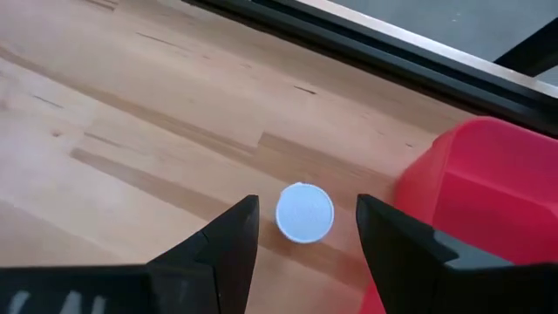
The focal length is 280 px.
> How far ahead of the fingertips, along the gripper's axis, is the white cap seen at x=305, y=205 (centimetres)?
approx. 1.4 centimetres
